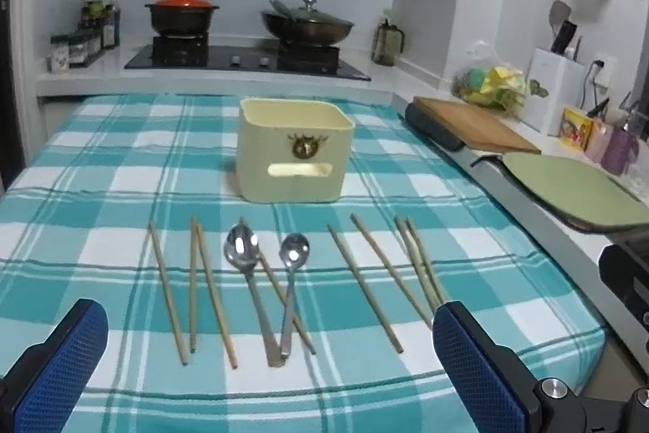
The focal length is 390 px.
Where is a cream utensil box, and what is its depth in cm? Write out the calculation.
Pixel: (293, 146)
Opposite edges: (236, 149), (349, 154)
Size in pixels = √((349 - 236)² + (154 - 149)²) = 113 px
Actual size ≈ 16.5 cm
Distance from the camera = focal length · actual size / size in pixels = 390 · 16.5 / 113 = 56.9 cm
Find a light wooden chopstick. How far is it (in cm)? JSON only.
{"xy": [339, 241], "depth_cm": 51.3}
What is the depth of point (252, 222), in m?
0.536
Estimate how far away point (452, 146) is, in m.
0.768
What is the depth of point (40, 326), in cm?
32.9
